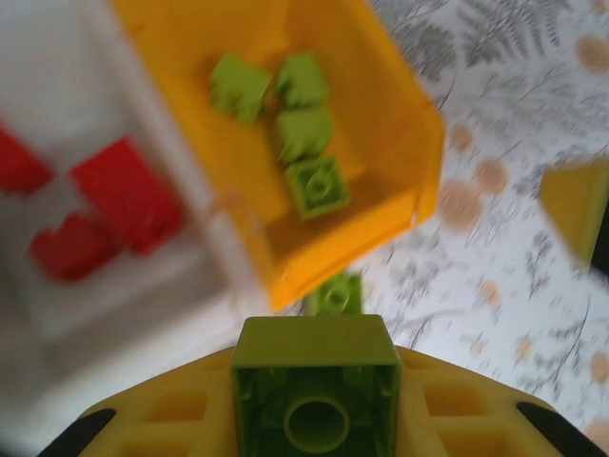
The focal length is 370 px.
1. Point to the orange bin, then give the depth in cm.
(400, 162), 22.1 centimeters
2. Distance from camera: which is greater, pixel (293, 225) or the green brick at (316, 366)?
pixel (293, 225)
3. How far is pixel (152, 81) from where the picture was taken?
about 16.1 centimeters
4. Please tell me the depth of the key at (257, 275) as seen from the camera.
No key in view, so I can't say.
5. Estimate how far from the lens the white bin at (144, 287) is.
about 21.5 centimeters
